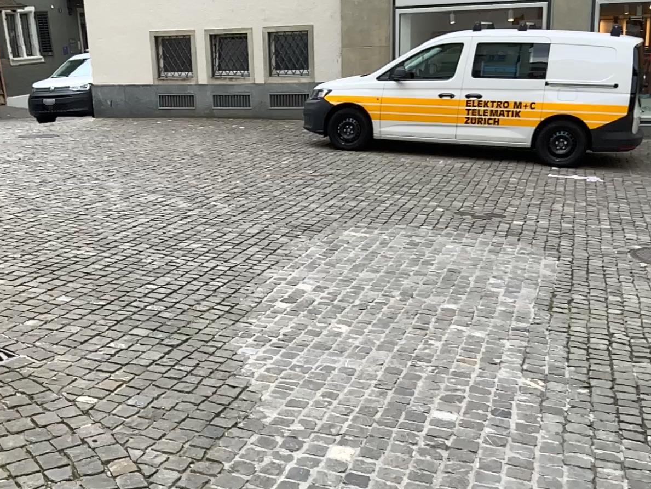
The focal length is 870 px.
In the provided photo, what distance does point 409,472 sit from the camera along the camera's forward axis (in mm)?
3348

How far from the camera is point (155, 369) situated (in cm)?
419

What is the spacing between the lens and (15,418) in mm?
3549

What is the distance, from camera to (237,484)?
3133 mm

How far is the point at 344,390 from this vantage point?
4.11 m

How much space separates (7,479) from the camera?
3.04m

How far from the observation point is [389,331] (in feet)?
16.4

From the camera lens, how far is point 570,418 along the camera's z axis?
400 cm
